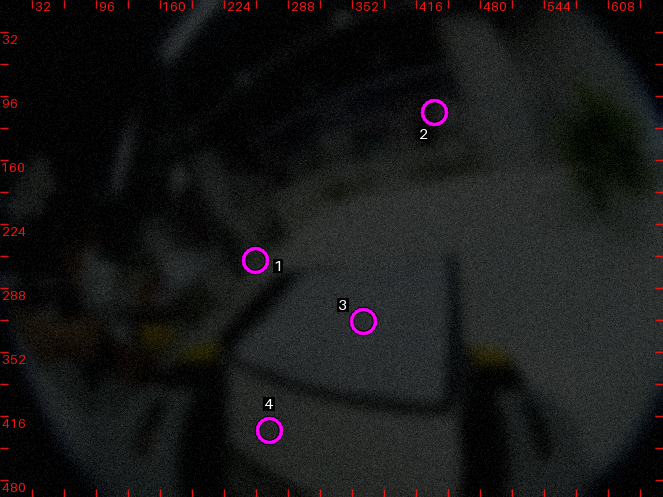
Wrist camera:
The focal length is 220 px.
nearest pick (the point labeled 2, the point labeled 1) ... point labeled 1
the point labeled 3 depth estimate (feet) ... 1
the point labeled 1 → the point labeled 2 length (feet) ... 21
